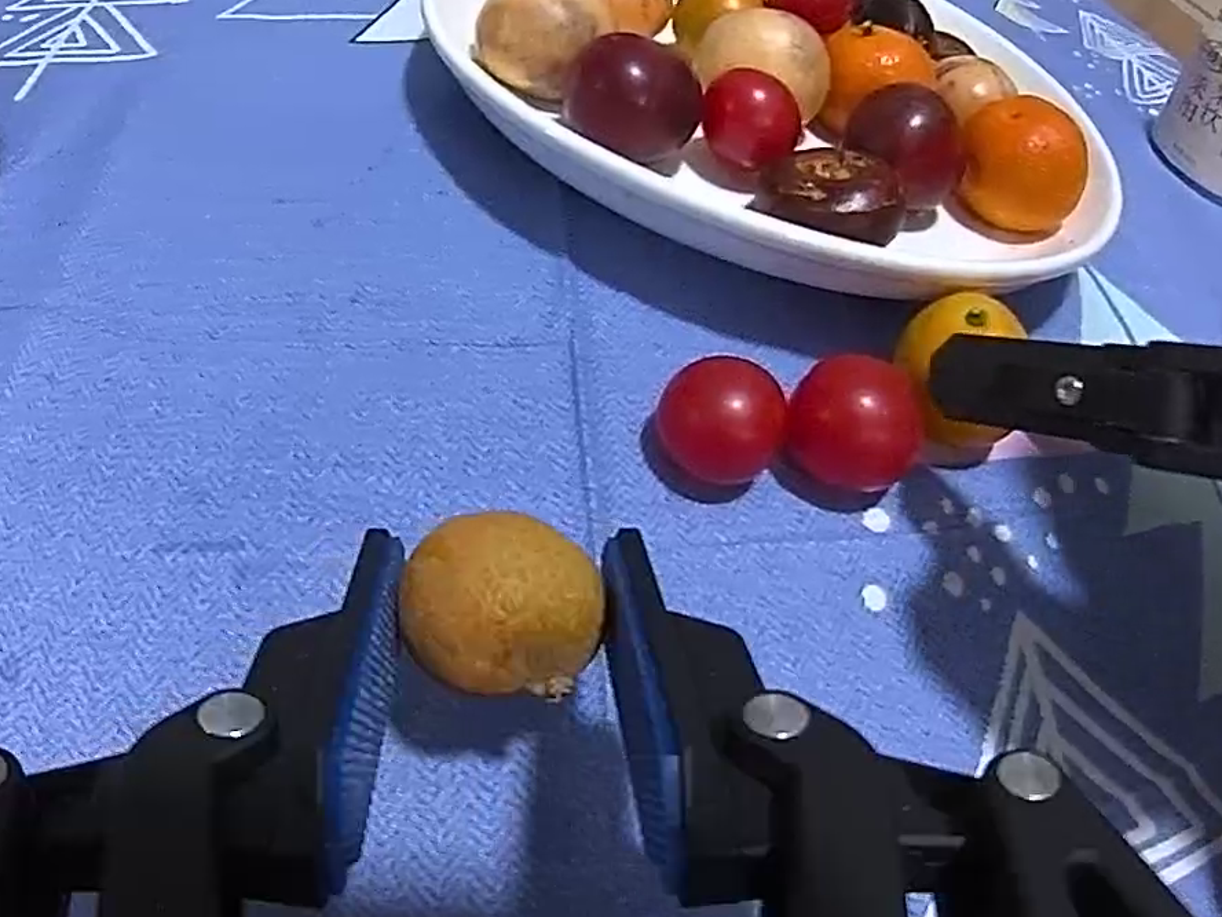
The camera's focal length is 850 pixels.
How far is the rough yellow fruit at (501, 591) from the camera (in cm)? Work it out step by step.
Actual size: about 2.5 cm
Edge pixels: (498, 696), (505, 510)
Size in the image = sqrt((505 - 498)^2 + (696 - 510)^2) = 186 px
Depth = focal length * actual size / size in the image = 850 * 2.5 / 186 = 11.4 cm
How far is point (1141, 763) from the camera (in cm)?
13.1
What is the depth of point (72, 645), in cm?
13.6
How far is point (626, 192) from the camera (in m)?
0.200
